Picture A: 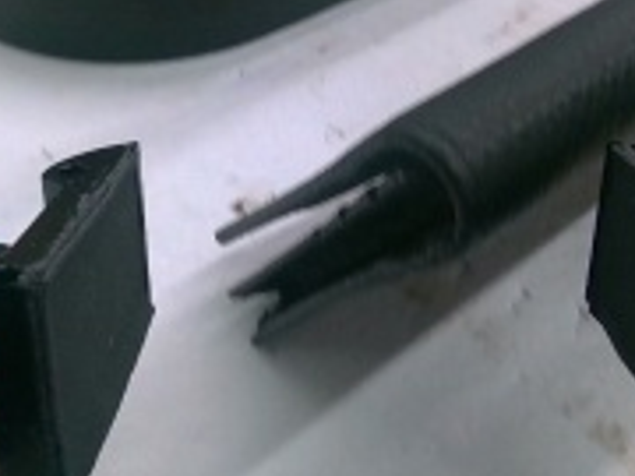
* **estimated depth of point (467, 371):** 7 inches
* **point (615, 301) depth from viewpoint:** 4 inches
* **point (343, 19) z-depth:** 10 inches
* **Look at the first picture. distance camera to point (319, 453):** 6 inches
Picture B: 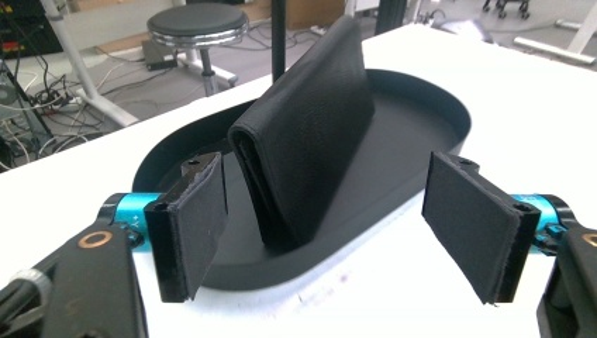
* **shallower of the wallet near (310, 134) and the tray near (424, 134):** the wallet
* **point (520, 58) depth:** 18 inches
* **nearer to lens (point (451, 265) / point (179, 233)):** point (179, 233)
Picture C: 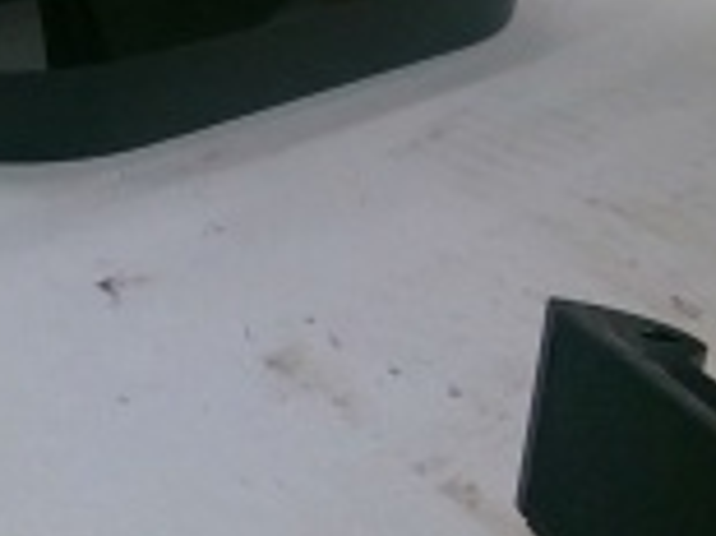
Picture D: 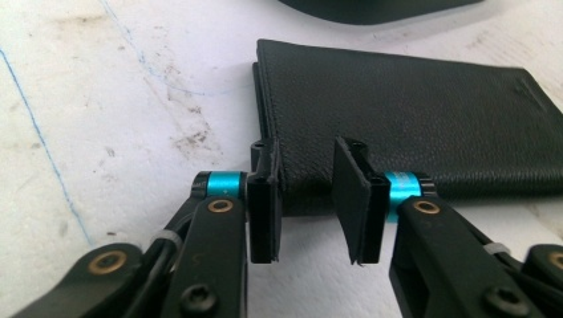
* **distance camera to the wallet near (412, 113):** 6 inches
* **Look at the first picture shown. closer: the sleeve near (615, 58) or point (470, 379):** the sleeve near (615, 58)
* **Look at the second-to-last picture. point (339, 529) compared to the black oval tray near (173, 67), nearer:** point (339, 529)
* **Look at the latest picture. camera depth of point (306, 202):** 4 inches
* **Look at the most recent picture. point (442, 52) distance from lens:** 9 inches
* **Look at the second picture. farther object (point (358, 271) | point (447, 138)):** point (447, 138)
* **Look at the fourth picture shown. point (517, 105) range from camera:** 7 inches
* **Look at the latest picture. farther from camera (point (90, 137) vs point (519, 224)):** point (519, 224)
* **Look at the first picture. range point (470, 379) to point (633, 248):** 3 inches
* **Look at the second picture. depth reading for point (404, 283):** 7 inches
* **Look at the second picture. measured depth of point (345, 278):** 7 inches
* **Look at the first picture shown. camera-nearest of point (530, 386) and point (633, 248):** point (633, 248)
